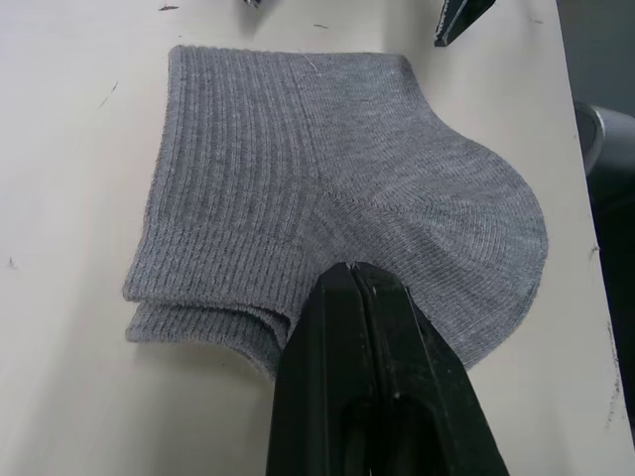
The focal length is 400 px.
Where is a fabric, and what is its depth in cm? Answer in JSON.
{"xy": [303, 164], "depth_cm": 10.5}
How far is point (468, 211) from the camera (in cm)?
10.2
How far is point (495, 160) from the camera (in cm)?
11.7
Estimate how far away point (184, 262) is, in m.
0.09
